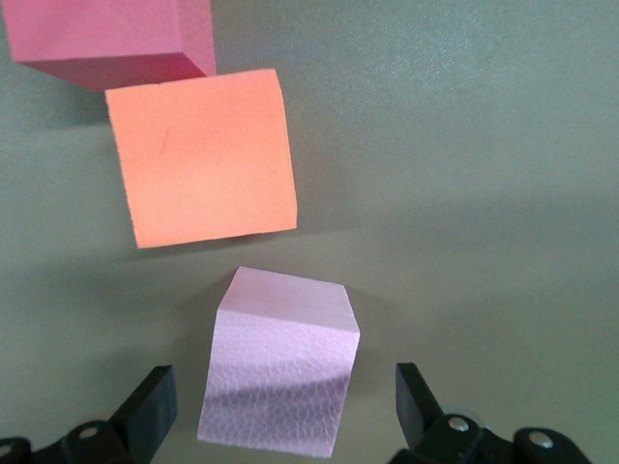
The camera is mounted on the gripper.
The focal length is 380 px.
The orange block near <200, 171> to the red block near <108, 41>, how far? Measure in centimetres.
5.5 cm
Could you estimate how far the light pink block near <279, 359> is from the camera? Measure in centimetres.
15.3 cm
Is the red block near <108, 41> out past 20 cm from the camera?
nope
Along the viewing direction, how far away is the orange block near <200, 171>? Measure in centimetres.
14.2 cm
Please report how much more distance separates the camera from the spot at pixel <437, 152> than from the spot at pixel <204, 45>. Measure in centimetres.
3.6 cm
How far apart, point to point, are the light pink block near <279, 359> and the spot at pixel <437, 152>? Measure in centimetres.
13.5 cm
